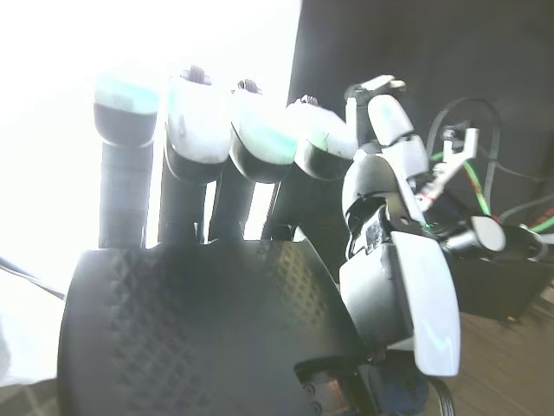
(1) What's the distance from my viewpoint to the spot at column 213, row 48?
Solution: Roughly 15.7 inches
